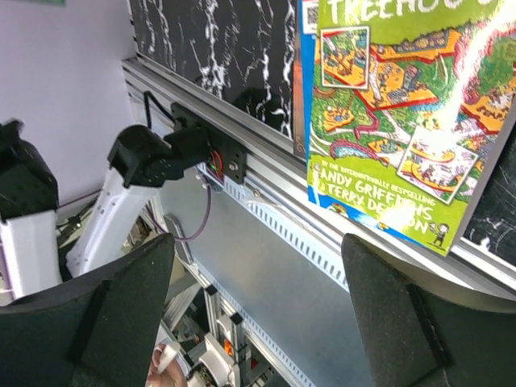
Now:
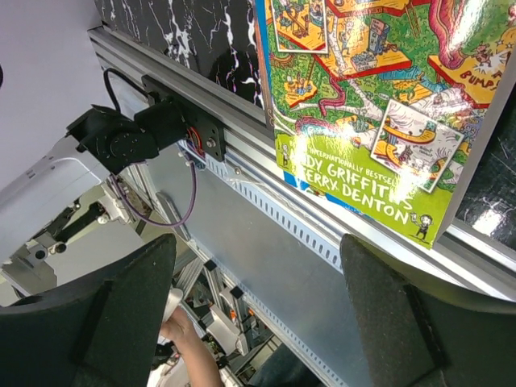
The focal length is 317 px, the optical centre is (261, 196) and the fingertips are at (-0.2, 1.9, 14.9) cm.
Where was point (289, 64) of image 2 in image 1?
[331, 96]
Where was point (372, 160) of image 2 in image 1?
[398, 176]
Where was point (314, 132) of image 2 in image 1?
[346, 153]
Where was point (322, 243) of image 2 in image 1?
[333, 263]
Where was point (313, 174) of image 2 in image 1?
[341, 190]
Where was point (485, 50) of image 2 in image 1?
[496, 91]
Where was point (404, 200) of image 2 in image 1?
[424, 211]
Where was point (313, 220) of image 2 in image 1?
[327, 241]
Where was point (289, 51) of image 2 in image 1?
[333, 85]
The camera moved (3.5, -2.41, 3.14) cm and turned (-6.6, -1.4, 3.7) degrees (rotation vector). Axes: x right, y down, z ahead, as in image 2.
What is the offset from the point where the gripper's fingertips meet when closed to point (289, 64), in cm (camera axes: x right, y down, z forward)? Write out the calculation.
Same point in image 1: (331, 96)
Lens distortion: small
With the camera's turn undone = (331, 96) rotated by (6.6, 1.4, -3.7) degrees = (334, 49)
Parallax in x = 334 − 289 = 45 px
Pixels from centre = 334 − 261 = 73 px
Depth = (focal length × move right − pixels from centre × move ahead) ÷ parallax = (317 × 3.5 − 73 × 3.14) ÷ 45 = (1109.5 − 229.22) ÷ 45 = 880.28 ÷ 45 = 19.6 cm
Right of the camera = (x − centre x) × depth ÷ focal length = (289 − 261) × 19.6 ÷ 317 = 1.7 cm
Down from the camera = (y − centre y) × depth ÷ focal length = (64 − 196) × 19.6 ÷ 317 = -8.2 cm
From the fingertips = (right, down, depth) − fingertips = (1.7, -8.2, 19.6) − (-0.2, 1.9, 14.9) = (1.9, -10.1, 4.7) cm
Would the fingertips close on that exact spot? no
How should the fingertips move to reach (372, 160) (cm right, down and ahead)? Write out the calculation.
Same point in image 1: (398, 176)
Lens distortion: small
With the camera's turn undone = (398, 176) rotated by (6.6, 1.4, -3.7) degrees = (407, 129)
Parallax in x = 407 − 372 = 35 px
Pixels from centre = 407 − 261 = 146 px
Depth = (focal length × move right − pixels from centre × move ahead) ÷ parallax = (317 × 3.5 − 146 × 3.14) ÷ 35 = (1109.5 − 458.44) ÷ 35 = 651.06 ÷ 35 = 18.6 cm
Right of the camera = (x − centre x) × depth ÷ focal length = (372 − 261) × 18.6 ÷ 317 = 6.5 cm
Down from the camera = (y − centre y) × depth ÷ focal length = (160 − 196) × 18.6 ÷ 317 = -2.1 cm
From the fingertips = (right, down, depth) − fingertips = (6.5, -2.1, 18.6) − (-0.2, 1.9, 14.9) = (6.7, -4.0, 3.7) cm
Would the fingertips close on that exact spot? no
